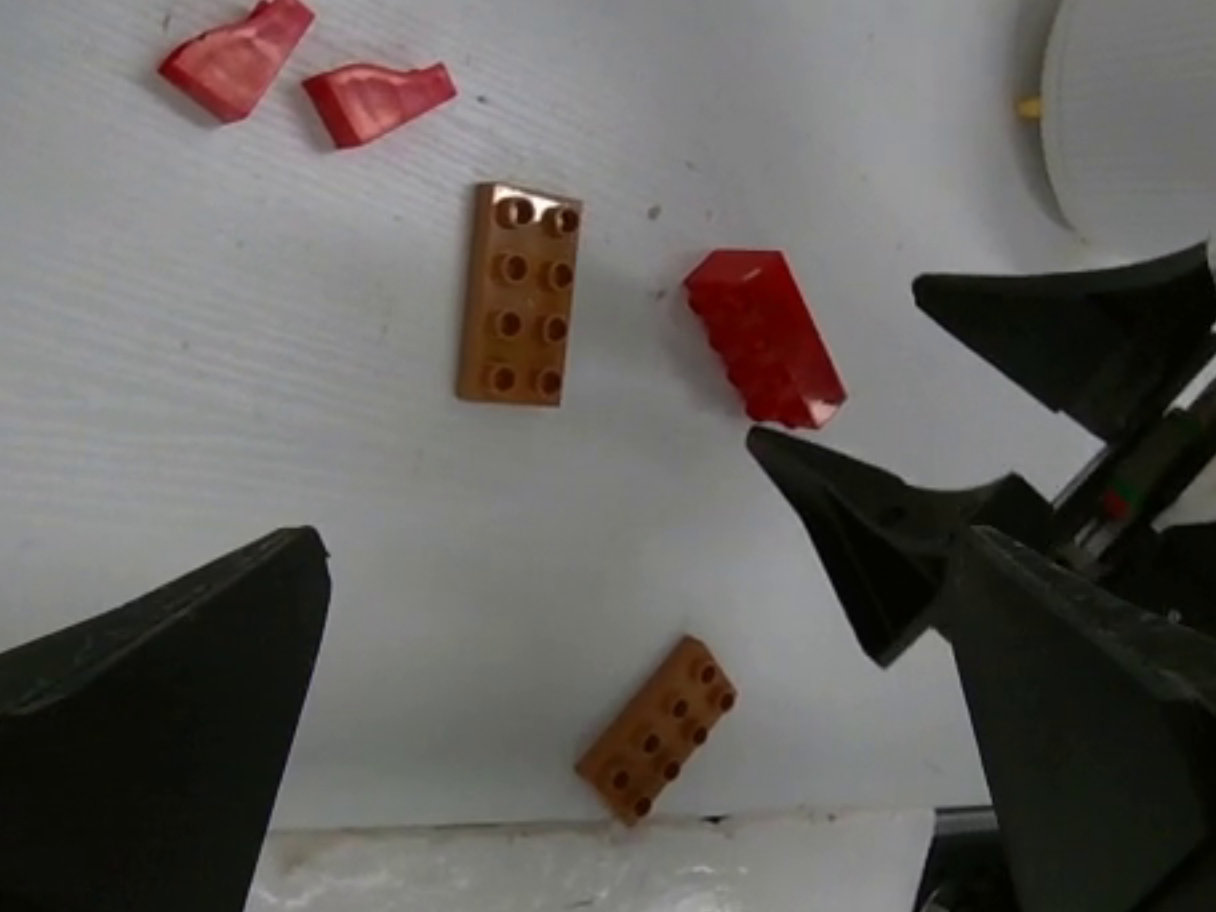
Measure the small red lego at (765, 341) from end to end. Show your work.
True span: about 6.8 cm
Edges: (723, 251), (805, 427)
Span in the image = sqrt((805 - 723)^2 + (427 - 251)^2) = 194 px
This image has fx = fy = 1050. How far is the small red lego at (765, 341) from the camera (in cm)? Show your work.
Depth = focal length * true span / span in the image = 1050 * 6.8 / 194 = 36.8 cm
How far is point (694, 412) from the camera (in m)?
0.369
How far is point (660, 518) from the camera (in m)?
0.366
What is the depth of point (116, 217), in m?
0.243
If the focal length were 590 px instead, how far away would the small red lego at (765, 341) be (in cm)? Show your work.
Depth = focal length * true span / span in the image = 590 * 6.8 / 194 = 20.7 cm
